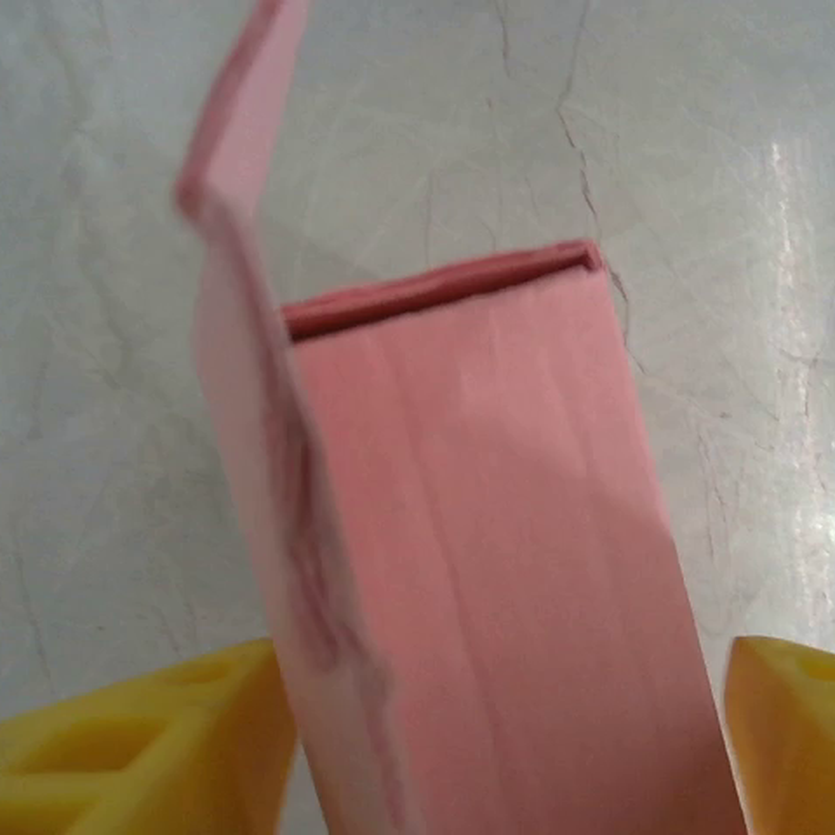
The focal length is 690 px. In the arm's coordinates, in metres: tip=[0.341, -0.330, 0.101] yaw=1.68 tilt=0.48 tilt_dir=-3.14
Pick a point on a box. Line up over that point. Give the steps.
Box: at (482, 557)
Going straight down, the gripper lands at: (512, 678)
Gap right in the image ≈ -0.005 m
Gap up in the image ≈ 0.021 m
Image right, in the arm's axes = (cos(yaw), sin(yaw)) = (cos(1.68), sin(1.68)) = (-0.109, 0.994)
Image up, in the arm's axes = (-sin(yaw), cos(yaw)) = (-0.994, -0.109)
Move = gap right * image right + gap up * image up = -0.005 * (-0.109, 0.994) + 0.021 * (-0.994, -0.109) = (-0.020, -0.007) m
New position = tip + move = (0.341, -0.330) + (-0.020, -0.007) = (0.321, -0.337) m
Length of the move = sqrt((-0.020)^2 + (-0.007)^2) = 0.021 m
Lined up already (within 0.02 m)? 0.021 >= 0.02, so no
